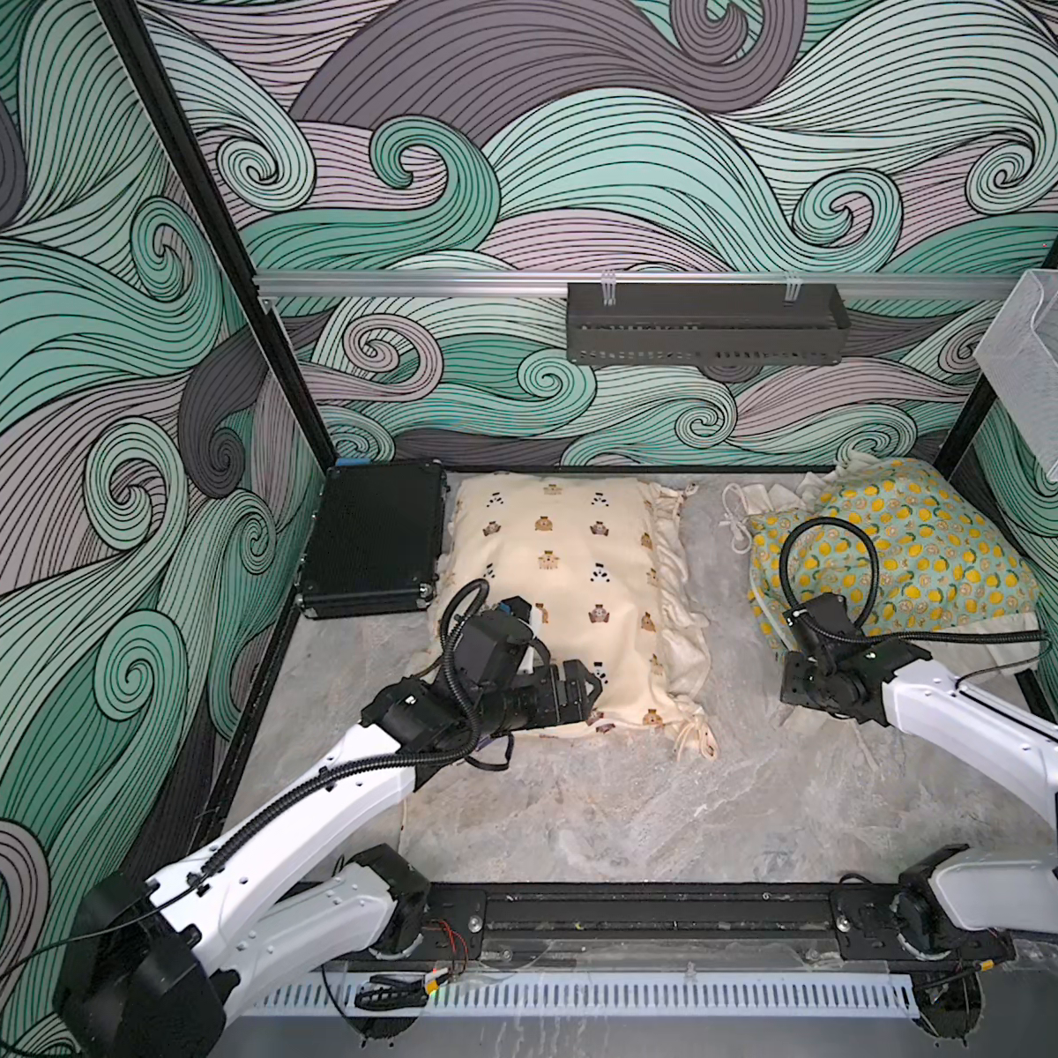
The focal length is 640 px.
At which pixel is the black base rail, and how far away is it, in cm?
(797, 928), 75.7 cm
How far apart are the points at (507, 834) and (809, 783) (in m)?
0.40
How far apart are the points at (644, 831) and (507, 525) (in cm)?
47.2
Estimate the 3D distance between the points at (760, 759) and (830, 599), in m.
0.30
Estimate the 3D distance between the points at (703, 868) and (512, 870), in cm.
23.5
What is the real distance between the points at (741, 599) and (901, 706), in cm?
46.2
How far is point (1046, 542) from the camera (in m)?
1.00
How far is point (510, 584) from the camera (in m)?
0.94
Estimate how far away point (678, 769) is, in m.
0.87
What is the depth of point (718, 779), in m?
0.86
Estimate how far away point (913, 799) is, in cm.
84.3
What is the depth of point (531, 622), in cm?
74.6
